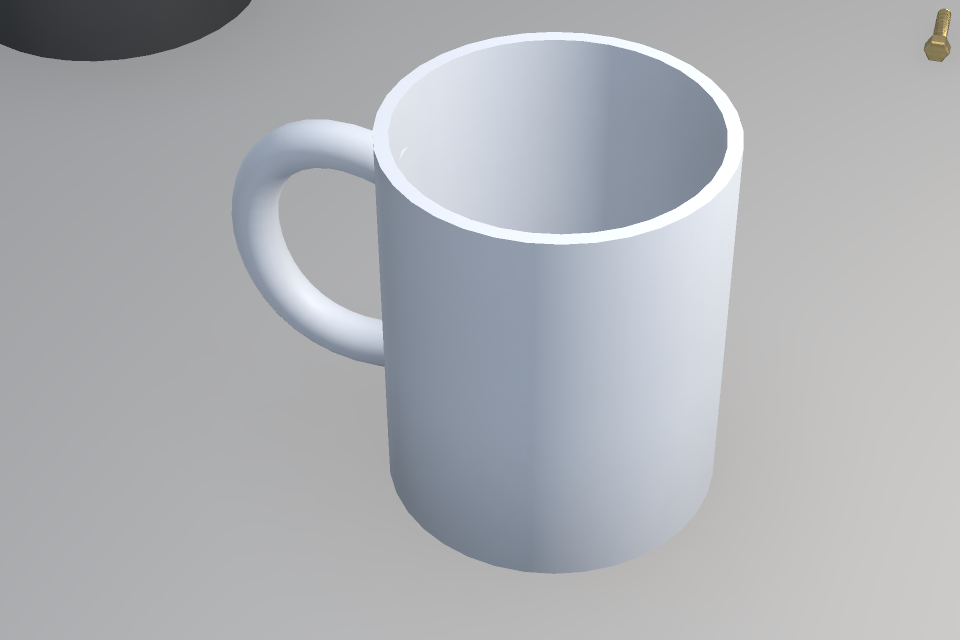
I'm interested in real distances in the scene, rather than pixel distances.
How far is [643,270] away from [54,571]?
14.1cm

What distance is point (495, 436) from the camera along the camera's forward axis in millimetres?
385

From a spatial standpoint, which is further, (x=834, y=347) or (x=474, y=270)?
(x=834, y=347)

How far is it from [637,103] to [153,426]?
0.426ft

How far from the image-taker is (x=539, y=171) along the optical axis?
0.424 m

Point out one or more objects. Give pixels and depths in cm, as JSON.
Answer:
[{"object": "mug", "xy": [526, 332], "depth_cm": 36.5}]

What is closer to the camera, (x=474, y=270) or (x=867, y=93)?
(x=474, y=270)

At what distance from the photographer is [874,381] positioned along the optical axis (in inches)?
17.75

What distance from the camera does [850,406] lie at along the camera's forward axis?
445 mm

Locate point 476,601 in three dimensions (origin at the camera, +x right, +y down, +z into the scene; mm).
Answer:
(-1, 57, 401)

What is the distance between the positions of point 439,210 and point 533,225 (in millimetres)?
77

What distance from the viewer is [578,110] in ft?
1.358

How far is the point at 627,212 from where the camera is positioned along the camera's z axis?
1.397 feet

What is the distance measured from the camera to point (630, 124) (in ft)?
1.350

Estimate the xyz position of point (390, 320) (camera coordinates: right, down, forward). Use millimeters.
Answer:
(-18, 0, 392)

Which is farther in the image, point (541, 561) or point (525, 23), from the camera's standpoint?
point (525, 23)

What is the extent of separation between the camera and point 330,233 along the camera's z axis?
49.5 centimetres

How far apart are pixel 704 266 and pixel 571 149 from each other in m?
0.061
